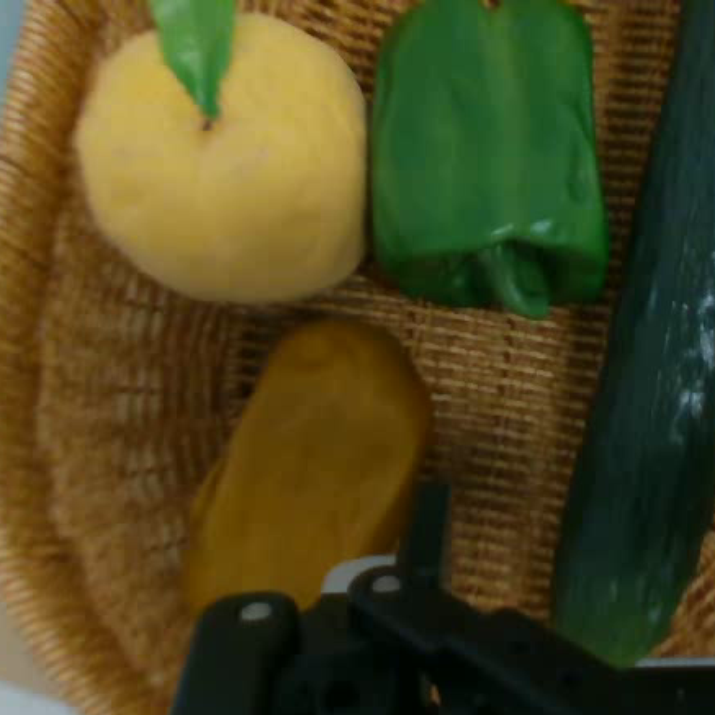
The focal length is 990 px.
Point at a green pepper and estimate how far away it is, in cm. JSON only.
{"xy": [490, 154], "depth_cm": 25.1}
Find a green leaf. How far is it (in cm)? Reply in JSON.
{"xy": [197, 46], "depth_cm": 25.0}
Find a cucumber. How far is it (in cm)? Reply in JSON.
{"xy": [692, 311], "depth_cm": 26.2}
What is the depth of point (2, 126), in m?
0.249
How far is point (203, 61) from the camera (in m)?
0.250
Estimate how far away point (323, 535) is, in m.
0.251
